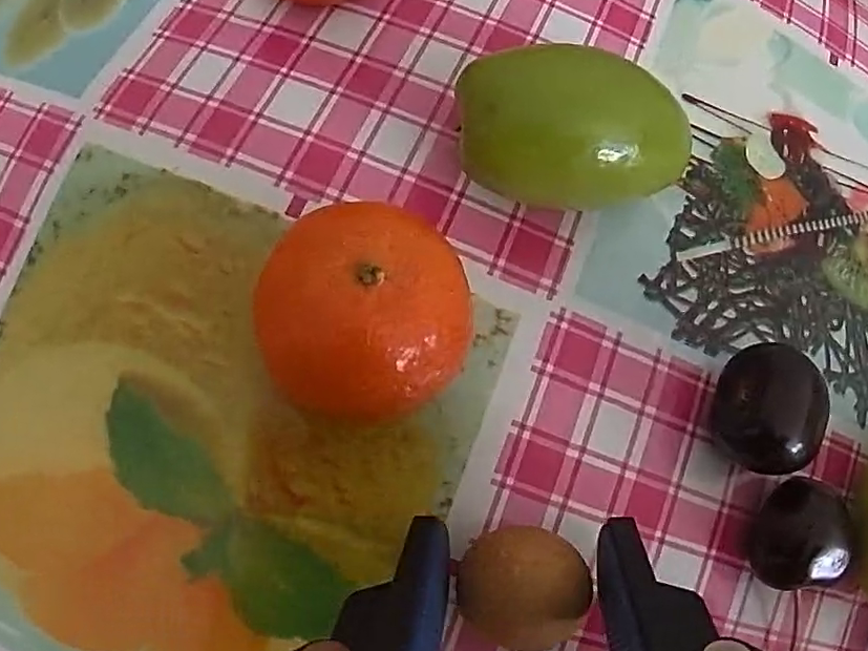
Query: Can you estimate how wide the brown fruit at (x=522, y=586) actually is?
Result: 25 mm
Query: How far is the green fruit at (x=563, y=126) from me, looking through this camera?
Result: 121 mm
